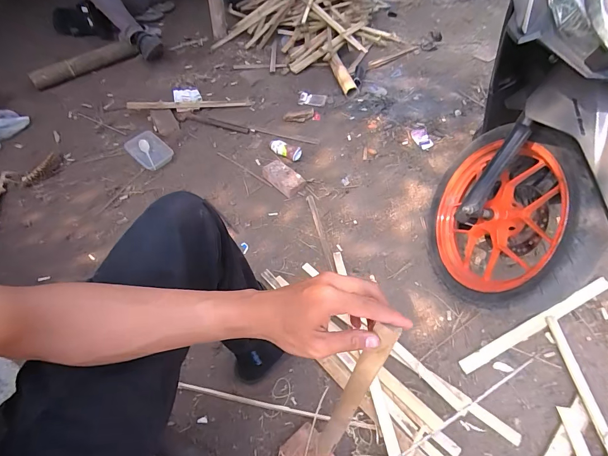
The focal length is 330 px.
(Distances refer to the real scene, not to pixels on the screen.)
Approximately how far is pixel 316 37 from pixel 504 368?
187.4 cm

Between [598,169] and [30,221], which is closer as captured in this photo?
[598,169]

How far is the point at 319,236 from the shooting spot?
3.558 feet

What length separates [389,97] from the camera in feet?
5.252

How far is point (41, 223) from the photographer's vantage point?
1.103 metres

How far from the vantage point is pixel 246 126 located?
1422 mm

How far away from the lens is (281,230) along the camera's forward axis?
3.612ft

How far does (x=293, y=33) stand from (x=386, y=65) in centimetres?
59.0

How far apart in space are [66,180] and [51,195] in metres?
0.074

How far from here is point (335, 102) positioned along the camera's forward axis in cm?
157.0

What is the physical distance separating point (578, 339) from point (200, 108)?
1.565 m

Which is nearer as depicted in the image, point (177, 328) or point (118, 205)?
point (177, 328)

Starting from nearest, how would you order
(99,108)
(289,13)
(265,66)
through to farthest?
1. (99,108)
2. (265,66)
3. (289,13)

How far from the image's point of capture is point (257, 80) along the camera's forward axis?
1653mm

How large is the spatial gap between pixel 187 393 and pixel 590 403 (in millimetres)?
945

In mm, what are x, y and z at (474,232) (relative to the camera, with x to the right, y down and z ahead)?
(458, 8, 925)

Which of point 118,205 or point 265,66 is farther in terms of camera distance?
point 265,66

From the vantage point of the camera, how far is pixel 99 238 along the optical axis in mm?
1066

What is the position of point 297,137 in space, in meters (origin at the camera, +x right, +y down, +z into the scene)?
(-0.029, -0.392, 1.398)

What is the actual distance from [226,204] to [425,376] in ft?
2.569

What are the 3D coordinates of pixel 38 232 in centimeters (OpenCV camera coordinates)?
(-89.8, 1.2, 108.8)

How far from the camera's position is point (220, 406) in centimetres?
79.1

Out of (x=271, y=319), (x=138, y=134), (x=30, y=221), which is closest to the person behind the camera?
(x=271, y=319)
